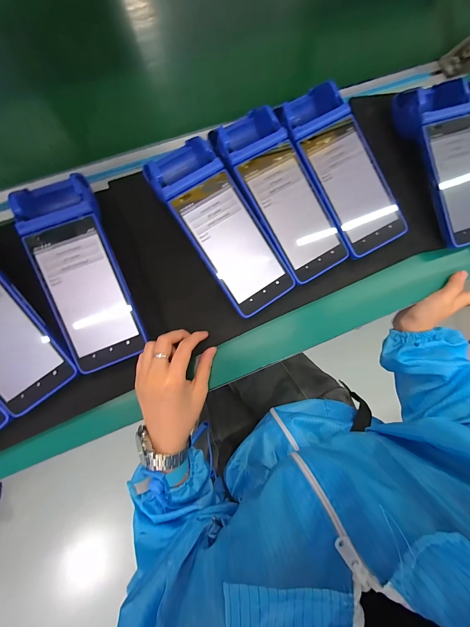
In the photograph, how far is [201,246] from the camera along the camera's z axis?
307 millimetres

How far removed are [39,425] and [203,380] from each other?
20.0 cm

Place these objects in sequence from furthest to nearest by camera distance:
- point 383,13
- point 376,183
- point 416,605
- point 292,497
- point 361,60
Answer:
point 361,60, point 383,13, point 376,183, point 292,497, point 416,605

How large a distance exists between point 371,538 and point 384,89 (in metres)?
0.584

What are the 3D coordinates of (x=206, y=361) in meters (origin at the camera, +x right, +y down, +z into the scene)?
(-0.034, 0.057, 0.313)

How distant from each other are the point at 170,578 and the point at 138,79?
3.935 ft

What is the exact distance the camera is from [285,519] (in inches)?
9.56

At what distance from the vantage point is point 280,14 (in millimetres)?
730

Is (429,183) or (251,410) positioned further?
(251,410)

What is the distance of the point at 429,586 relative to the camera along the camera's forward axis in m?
0.142

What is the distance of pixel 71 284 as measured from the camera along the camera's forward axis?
0.287m

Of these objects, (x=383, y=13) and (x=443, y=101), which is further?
(x=383, y=13)

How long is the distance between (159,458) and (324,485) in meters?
0.174

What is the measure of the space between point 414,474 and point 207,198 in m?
0.353

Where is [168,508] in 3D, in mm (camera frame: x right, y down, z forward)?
(-77, 224, 298)

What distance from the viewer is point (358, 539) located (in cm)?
19.1

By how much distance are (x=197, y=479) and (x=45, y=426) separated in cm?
19.4

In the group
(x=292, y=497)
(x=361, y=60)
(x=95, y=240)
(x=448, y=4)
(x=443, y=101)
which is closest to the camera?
(x=292, y=497)

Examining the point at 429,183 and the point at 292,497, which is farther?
the point at 429,183

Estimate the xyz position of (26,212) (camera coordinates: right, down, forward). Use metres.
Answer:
(-0.226, -0.109, 0.286)

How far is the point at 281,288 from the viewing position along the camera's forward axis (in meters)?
0.322

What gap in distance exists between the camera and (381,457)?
0.912 ft

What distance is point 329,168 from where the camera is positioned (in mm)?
333
